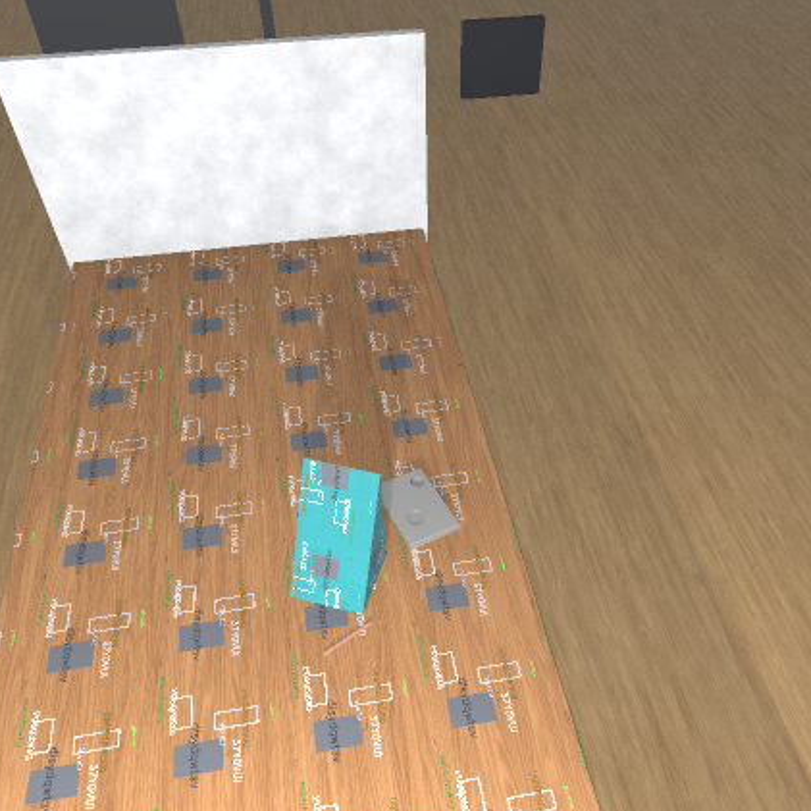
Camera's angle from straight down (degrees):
46 deg
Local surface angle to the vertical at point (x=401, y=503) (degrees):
89 deg
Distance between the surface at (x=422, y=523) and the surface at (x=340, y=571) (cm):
16 cm
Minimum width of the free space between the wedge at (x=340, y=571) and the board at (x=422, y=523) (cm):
3 cm
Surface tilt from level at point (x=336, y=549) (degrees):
59 deg
